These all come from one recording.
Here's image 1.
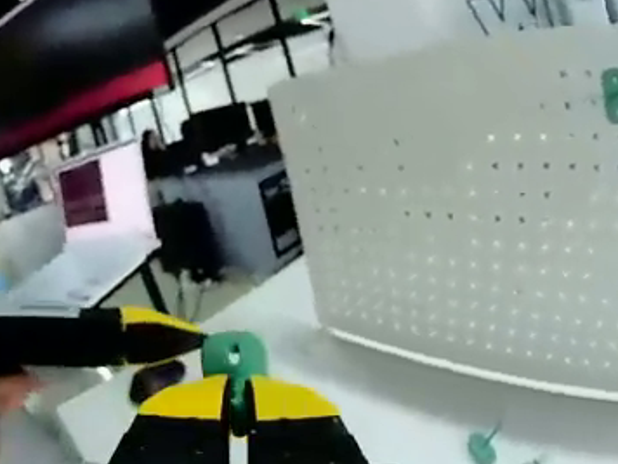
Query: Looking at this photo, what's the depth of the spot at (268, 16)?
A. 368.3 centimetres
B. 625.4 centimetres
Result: A.
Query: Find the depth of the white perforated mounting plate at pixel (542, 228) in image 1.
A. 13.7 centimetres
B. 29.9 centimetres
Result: B.
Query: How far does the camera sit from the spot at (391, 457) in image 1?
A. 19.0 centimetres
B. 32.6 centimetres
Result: B.
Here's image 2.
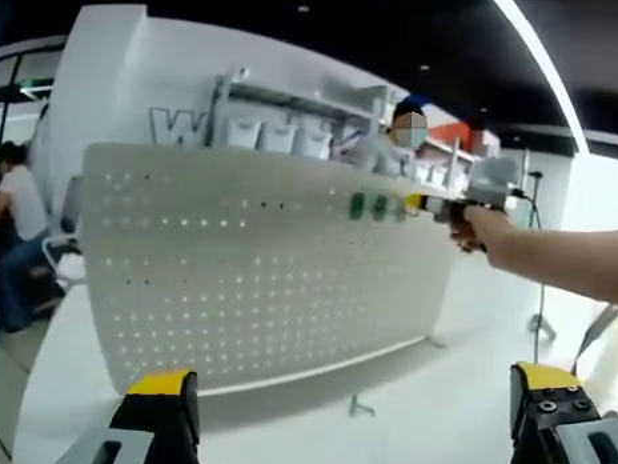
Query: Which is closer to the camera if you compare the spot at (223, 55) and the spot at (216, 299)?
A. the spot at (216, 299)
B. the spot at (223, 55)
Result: A.
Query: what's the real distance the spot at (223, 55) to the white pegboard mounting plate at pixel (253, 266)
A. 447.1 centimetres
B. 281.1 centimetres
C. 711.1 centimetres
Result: B.
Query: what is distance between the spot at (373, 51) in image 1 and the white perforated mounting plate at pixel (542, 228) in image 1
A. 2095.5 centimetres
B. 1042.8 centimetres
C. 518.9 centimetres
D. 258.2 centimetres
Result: D.
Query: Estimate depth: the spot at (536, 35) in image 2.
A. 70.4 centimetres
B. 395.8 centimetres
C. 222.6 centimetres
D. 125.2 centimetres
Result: D.
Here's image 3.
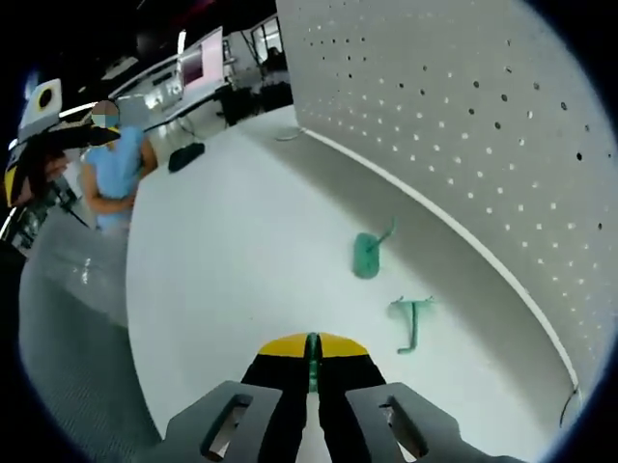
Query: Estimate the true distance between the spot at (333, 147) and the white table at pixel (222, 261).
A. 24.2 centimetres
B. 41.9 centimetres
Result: A.
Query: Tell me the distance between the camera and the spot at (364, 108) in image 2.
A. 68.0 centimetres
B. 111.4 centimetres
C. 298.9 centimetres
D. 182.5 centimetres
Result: C.
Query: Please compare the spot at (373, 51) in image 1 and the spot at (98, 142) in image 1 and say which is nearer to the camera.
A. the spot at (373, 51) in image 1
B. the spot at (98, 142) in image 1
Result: B.
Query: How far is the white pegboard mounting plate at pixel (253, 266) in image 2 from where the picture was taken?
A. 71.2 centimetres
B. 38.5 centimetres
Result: B.
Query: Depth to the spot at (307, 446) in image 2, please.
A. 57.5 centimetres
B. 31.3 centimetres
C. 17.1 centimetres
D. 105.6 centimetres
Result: B.
